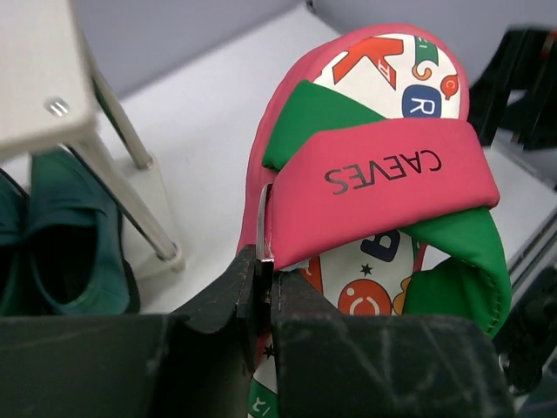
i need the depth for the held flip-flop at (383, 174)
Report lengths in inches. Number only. 4.7
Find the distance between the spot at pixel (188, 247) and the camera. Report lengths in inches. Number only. 21.4
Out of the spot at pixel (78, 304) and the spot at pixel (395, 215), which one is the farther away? spot at pixel (78, 304)
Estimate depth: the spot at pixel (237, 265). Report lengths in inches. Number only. 4.5
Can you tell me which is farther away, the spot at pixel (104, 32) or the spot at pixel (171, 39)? spot at pixel (171, 39)
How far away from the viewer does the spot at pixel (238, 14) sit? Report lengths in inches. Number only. 28.6
